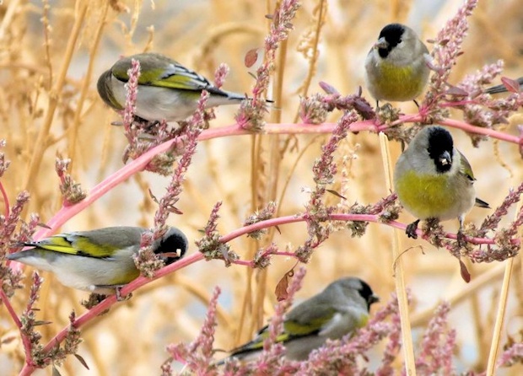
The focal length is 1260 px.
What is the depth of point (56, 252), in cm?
72.6
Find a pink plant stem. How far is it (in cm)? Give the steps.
Location: (237, 131)
Edge pixels: (35, 236), (520, 138)
Size in pixels = sqrt((520 - 35)^2 + (236 - 138)^2) = 495 px
True size ≈ 26.4 cm
Depth = focal length * true size / size in pixels = 1260 * 26.4 / 495 = 67.2 cm
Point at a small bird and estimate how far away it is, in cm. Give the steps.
Location: (99, 256)
Edge pixels: (8, 258), (186, 248)
Size in pixels = sqrt((186 - 8)^2 + (258 - 248)^2) = 178 px
True size ≈ 10.5 cm
Depth = focal length * true size / size in pixels = 1260 * 10.5 / 178 = 74.3 cm
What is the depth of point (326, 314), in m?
1.031
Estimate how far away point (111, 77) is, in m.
0.850
